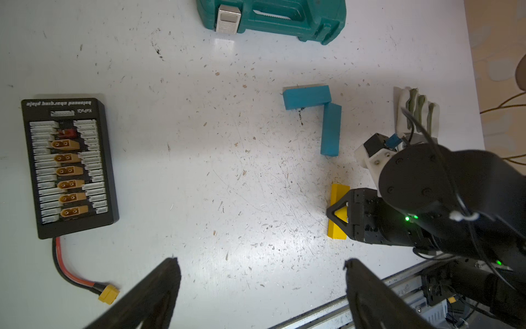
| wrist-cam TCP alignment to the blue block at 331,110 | right: 12.9 cm, up: 1.6 cm |
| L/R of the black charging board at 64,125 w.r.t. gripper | left |
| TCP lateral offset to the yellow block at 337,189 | right: 13.6 cm |
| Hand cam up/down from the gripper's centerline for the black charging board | up |
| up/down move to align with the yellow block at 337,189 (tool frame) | down: 10.1 cm |
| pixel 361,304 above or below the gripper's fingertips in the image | below |
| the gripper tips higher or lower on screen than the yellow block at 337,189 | lower |
